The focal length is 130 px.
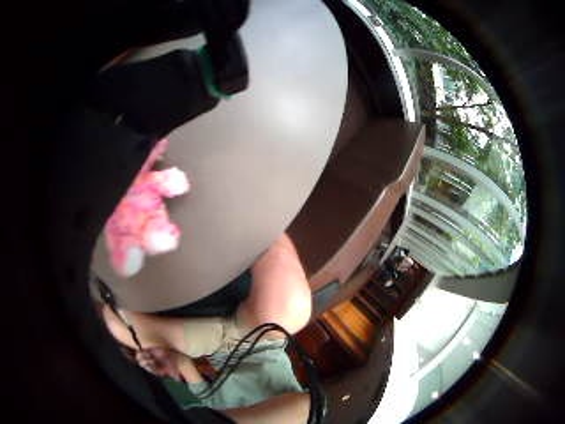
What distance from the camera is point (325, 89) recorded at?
0.546ft

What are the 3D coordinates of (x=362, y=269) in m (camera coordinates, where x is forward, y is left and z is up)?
(2.892, -1.929, -1.659)

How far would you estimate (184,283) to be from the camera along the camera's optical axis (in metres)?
0.175

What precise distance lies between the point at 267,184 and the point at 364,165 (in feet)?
2.464

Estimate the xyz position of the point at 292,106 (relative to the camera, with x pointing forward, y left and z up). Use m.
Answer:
(0.157, -0.007, 0.133)

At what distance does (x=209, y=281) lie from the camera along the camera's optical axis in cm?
20.1

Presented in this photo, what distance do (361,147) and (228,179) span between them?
94.1cm

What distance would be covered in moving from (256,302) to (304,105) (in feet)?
1.076

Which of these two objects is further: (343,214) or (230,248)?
(343,214)

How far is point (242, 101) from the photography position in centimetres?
12.6

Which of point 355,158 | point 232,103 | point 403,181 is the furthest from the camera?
point 355,158

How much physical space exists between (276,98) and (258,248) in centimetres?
23.3

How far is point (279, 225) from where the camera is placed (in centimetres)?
23.0

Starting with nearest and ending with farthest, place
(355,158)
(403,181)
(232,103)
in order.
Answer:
(232,103) < (403,181) < (355,158)

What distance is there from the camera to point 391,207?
713 millimetres

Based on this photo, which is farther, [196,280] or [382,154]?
[382,154]

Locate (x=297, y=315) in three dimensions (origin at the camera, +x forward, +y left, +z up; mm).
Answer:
(181, -18, -186)

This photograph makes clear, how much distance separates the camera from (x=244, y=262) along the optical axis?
8.81 inches

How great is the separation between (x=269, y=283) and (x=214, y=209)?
15.5 centimetres

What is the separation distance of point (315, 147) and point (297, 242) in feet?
1.911

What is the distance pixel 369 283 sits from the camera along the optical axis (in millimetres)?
3885

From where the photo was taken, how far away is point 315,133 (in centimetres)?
19.2

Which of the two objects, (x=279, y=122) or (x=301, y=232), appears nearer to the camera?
(x=279, y=122)
